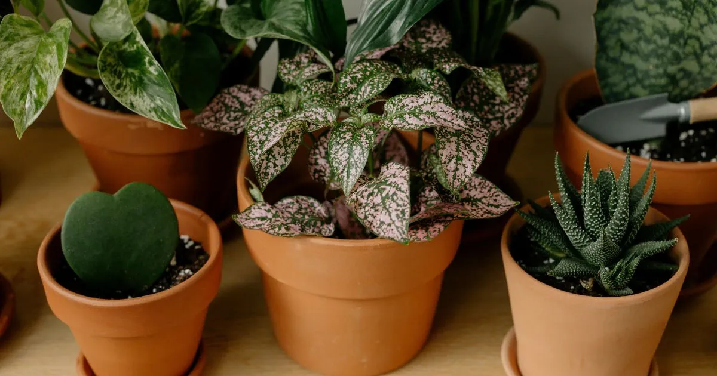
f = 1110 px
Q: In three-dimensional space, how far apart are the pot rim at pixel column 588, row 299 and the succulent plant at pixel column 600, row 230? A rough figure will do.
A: about 0.04m
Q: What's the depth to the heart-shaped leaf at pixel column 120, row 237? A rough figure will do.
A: about 0.65m
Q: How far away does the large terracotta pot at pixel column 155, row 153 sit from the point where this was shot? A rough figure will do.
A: about 0.74m
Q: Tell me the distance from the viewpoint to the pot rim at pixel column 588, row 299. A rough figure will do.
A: about 0.61m
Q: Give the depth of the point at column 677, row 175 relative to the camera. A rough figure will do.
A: about 0.68m
